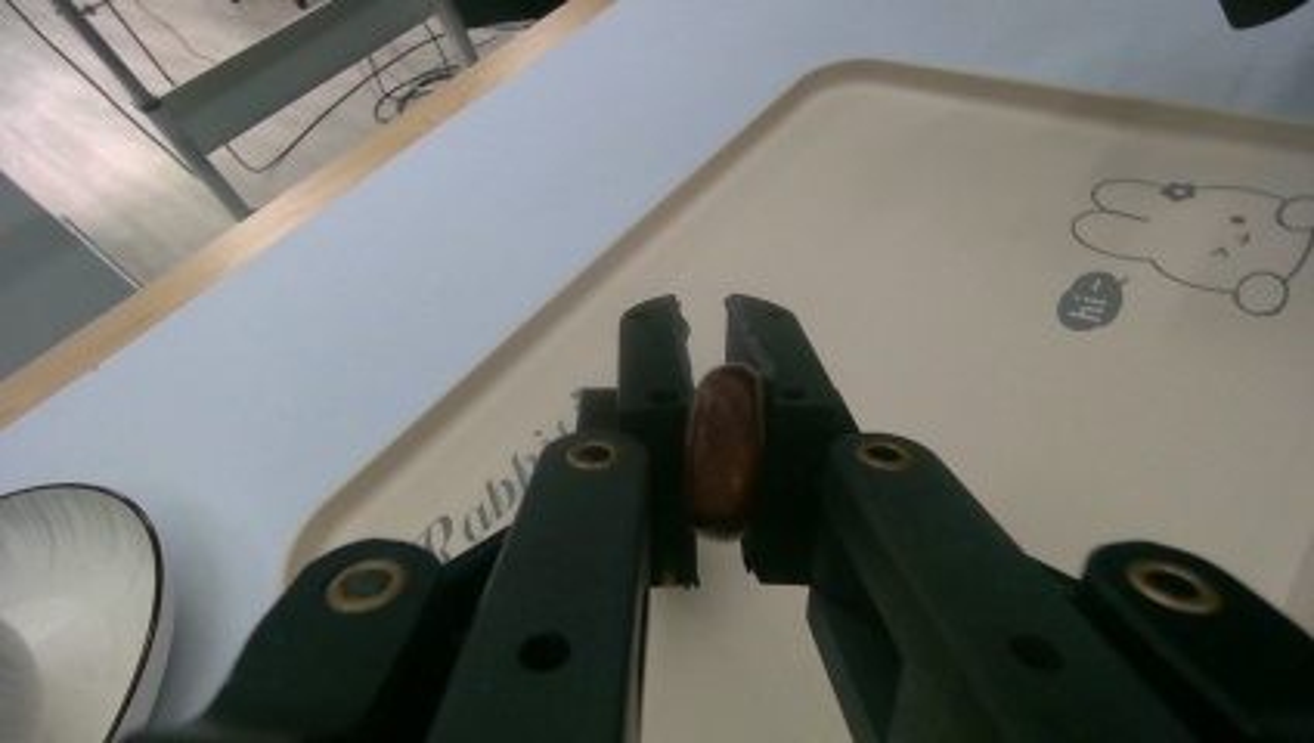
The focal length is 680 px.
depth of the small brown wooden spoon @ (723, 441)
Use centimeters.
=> about 8.5 cm
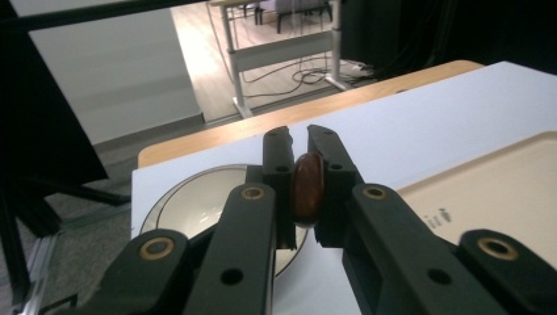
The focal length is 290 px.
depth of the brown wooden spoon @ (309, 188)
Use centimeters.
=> about 8.5 cm
